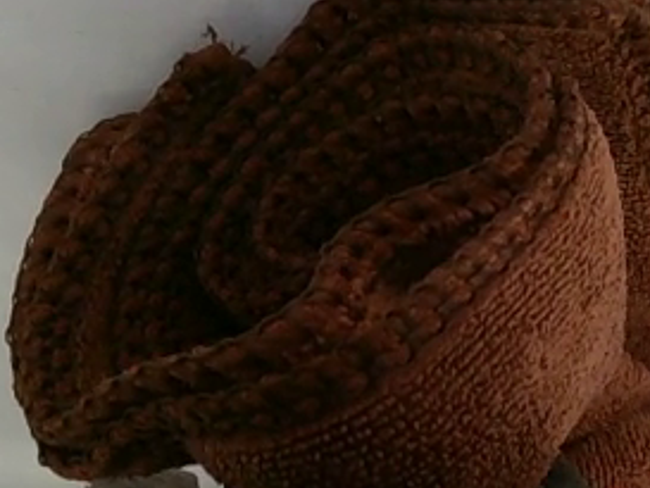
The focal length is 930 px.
(1) camera to the rust-brown towel @ (405,267) distance pls
In centimeters, please. Reply in plain English. If it isn't there, say "NOT_FOUND".
Solution: 9.8 centimetres, roughly.
